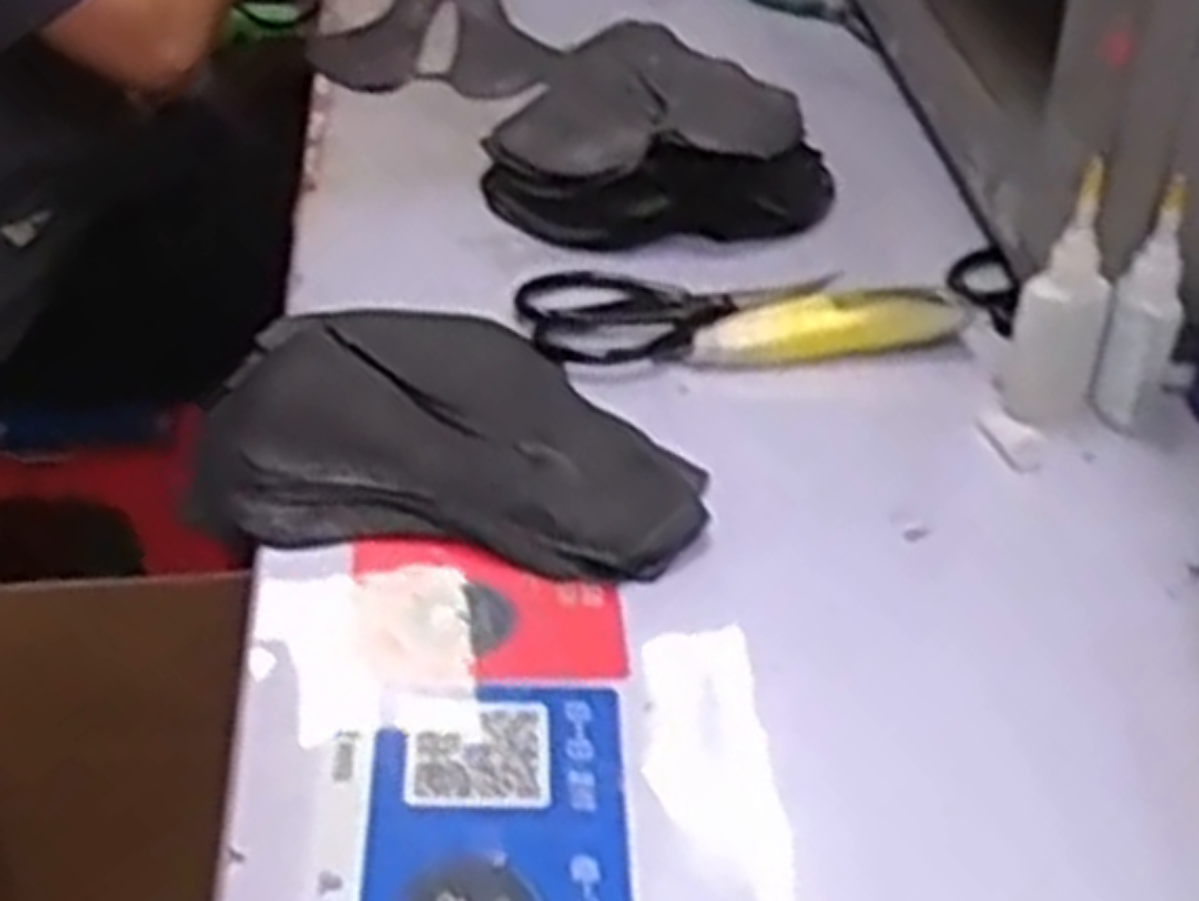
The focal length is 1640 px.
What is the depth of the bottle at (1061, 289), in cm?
83.4
